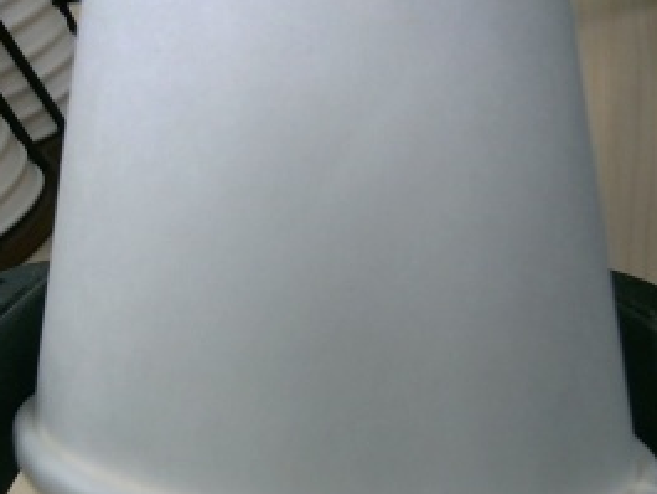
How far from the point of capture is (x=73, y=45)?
31.7cm

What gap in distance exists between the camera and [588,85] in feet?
0.786

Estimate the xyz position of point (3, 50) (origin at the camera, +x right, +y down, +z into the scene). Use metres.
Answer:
(-0.179, -0.108, 0.275)

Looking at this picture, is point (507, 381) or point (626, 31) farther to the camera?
point (626, 31)

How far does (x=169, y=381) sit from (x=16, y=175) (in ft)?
0.810

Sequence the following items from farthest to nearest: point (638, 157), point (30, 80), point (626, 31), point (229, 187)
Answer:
1. point (30, 80)
2. point (626, 31)
3. point (638, 157)
4. point (229, 187)

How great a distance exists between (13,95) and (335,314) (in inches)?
12.24

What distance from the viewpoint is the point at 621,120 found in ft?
0.724

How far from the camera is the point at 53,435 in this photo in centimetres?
6.4

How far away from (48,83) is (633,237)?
0.300 m

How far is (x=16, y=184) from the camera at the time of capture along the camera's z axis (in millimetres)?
252

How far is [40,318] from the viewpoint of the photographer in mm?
74

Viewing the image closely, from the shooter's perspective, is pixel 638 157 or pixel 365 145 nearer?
pixel 365 145

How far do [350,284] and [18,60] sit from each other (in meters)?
0.303

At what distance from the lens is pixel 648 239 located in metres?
0.180

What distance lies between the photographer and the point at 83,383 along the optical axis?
0.198 feet

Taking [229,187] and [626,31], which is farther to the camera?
[626,31]

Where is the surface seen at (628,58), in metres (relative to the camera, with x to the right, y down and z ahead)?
(0.127, -0.081, 0.247)

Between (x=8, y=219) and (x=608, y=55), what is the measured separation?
0.945 feet

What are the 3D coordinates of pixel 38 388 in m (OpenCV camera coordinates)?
(-0.039, 0.019, 0.069)

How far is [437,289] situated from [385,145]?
0.60 inches

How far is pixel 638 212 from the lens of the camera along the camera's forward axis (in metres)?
0.188

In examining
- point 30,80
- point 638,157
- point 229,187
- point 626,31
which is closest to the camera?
point 229,187
